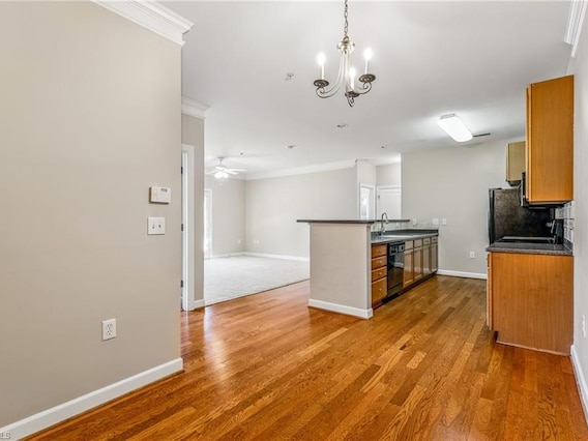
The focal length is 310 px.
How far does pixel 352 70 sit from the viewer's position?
2.10m

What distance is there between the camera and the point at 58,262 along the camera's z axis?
1.68 m

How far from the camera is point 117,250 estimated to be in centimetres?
190

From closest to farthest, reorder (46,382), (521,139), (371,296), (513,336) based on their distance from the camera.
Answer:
(46,382) < (513,336) < (371,296) < (521,139)

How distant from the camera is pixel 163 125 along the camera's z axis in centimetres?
212

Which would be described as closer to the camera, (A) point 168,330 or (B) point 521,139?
(A) point 168,330

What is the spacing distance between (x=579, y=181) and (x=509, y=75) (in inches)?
57.8

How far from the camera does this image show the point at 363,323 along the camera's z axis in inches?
126

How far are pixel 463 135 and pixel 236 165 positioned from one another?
524 cm

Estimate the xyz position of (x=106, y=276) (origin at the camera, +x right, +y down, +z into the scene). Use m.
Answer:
(-1.13, 0.34, 1.86)

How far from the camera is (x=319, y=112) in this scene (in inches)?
158

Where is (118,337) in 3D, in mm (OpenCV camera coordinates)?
(-1082, 726, 1909)

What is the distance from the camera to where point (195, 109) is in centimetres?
372

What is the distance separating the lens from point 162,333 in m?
2.13

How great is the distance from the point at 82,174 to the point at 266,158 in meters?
5.48

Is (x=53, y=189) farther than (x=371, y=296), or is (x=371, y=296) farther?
(x=371, y=296)

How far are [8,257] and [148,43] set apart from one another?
152 cm

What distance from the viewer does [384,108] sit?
3810 millimetres

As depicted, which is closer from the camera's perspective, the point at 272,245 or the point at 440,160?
the point at 440,160

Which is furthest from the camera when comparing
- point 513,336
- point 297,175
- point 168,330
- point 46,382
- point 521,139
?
point 297,175

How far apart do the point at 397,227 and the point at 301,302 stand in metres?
2.82

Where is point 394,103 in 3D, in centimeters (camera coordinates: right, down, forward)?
(120, -140, 364)

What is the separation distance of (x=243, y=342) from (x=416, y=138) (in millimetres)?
4294
